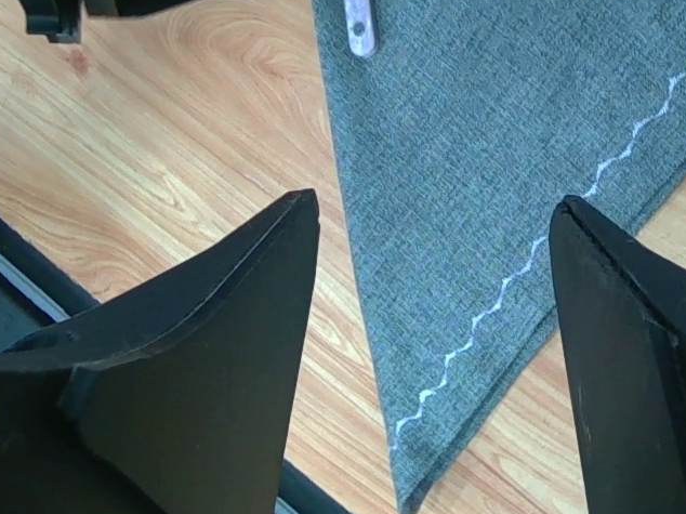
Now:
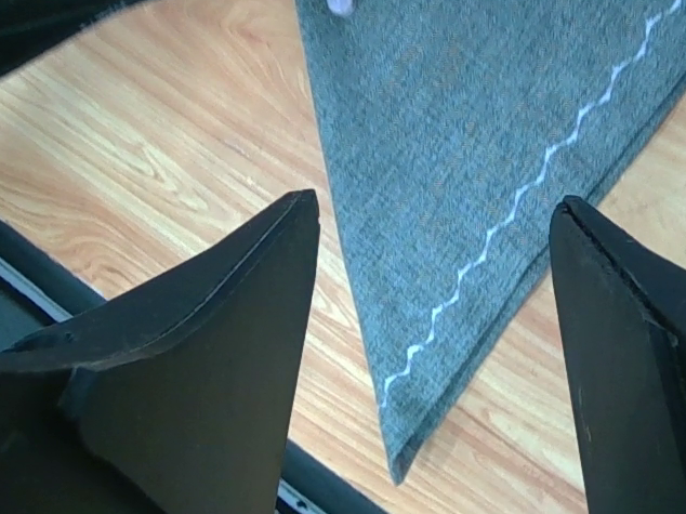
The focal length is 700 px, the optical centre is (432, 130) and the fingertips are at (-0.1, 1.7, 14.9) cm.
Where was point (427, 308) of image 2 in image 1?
[441, 353]
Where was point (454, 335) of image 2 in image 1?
[467, 382]
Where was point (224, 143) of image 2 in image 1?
[243, 176]
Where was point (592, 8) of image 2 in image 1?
[615, 62]
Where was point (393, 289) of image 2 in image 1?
[407, 332]
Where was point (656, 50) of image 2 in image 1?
[678, 108]
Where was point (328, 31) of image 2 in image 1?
[349, 72]
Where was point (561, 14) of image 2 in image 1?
[583, 67]
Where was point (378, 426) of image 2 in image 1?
[388, 465]
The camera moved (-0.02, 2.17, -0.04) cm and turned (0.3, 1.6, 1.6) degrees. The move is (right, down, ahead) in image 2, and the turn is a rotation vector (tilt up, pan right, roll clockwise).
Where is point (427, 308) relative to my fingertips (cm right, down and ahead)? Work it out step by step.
In image 1: (441, 353)
Lens distortion: small
With the camera's turn undone = (441, 353) rotated by (-0.3, -1.6, -1.6) degrees = (428, 357)
Disparity in y = 357 - 308 = 49 px
Pixels from centre = 357 - 130 = 227 px
Depth = (focal length * move down - pixels from centre * move ahead) / disparity = (700 * 2.17 - 227 * (-0.04)) / 49 = (1519 - (-9.08)) / 49 = 1528.08 / 49 = 31.2 cm
Right of the camera = (x - centre x) * depth / focal length = (427 - 432) * 31.2 / 700 = -0.2 cm
Down from the camera = (y - centre y) * depth / focal length = (308 - 130) * 31.2 / 700 = 7.9 cm
Offset = (right, down, depth) - fingertips = (-0.2, 7.9, 31.2) - (-0.1, 1.7, 14.9) = (-0.1, 6.2, 16.3) cm
Would closing now pinch that exact spot? no
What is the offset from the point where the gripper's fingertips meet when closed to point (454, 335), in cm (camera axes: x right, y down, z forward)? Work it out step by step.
In image 1: (467, 382)
Lens distortion: small
With the camera's turn undone = (467, 382) rotated by (-0.3, -1.6, -1.6) degrees = (455, 385)
Disparity in y = 385 - 335 = 50 px
Pixels from centre = 385 - 130 = 255 px
Depth = (focal length * move down - pixels from centre * move ahead) / disparity = (700 * 2.17 - 255 * (-0.04)) / 50 = (1519 - (-10.2)) / 50 = 1529.2 / 50 = 30.6 cm
Right of the camera = (x - centre x) * depth / focal length = (454 - 432) * 30.6 / 700 = 1.0 cm
Down from the camera = (y - centre y) * depth / focal length = (335 - 130) * 30.6 / 700 = 9.0 cm
Offset = (right, down, depth) - fingertips = (1.0, 9.0, 30.6) - (-0.1, 1.7, 14.9) = (1.1, 7.3, 15.7) cm
Would closing now pinch that exact spot? no
